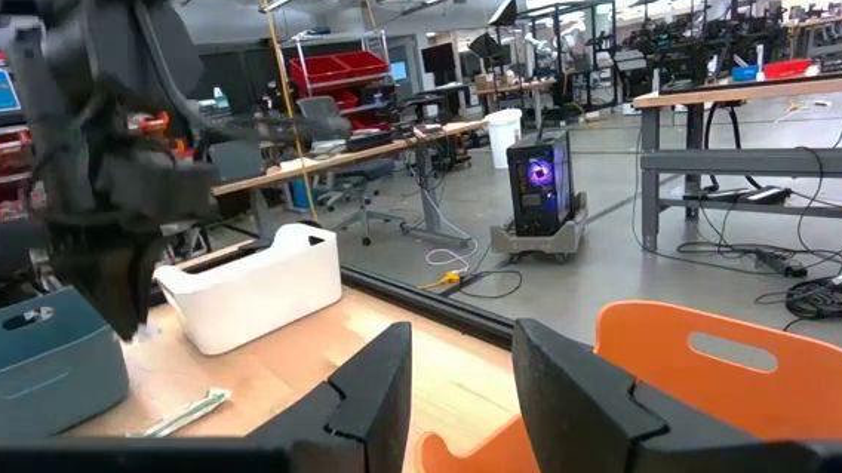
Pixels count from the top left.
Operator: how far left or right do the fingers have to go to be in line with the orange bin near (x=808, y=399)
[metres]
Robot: Laterally, the orange bin near (x=808, y=399) lies away from the gripper tips by 0.197 metres right.
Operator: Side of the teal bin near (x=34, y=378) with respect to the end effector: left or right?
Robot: The lateral correction needed for the teal bin near (x=34, y=378) is to the left.
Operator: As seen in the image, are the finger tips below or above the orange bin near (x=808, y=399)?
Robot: In the image, the finger tips are above the orange bin near (x=808, y=399).
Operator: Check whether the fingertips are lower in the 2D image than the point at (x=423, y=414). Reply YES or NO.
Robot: NO.
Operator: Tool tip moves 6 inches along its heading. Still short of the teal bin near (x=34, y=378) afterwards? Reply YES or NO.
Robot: YES
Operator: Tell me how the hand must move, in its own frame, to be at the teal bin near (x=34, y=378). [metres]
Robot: Measured from the fingertips in the gripper's frame, the teal bin near (x=34, y=378) lies 0.331 metres left, 0.180 metres down and 0.241 metres forward.
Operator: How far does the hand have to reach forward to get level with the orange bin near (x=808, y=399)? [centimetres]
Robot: The along-axis distance from the fingertips to the orange bin near (x=808, y=399) works out to 11.3 centimetres.
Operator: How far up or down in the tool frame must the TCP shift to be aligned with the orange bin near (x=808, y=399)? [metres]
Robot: The up/down offset of the orange bin near (x=808, y=399) from the tool axis, in the end effector's frame, is 0.103 metres down.
